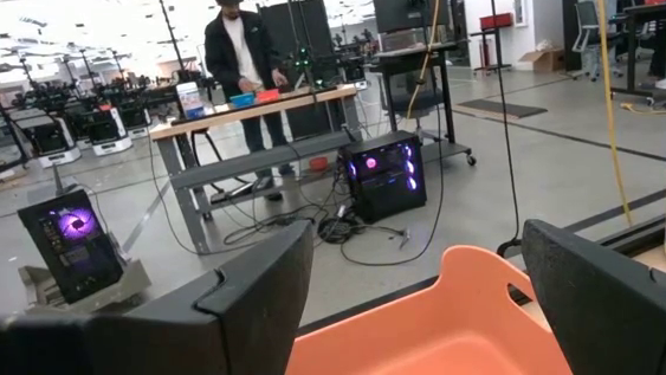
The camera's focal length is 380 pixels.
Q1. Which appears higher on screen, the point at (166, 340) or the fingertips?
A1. the fingertips

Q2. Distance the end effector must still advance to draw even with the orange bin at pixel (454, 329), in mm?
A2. approximately 153 millimetres

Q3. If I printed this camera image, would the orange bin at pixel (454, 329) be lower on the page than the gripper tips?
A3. yes

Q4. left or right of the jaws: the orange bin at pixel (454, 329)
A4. right

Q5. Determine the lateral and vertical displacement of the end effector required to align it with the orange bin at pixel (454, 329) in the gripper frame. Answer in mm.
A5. 50 millimetres to the right, then 178 millimetres down

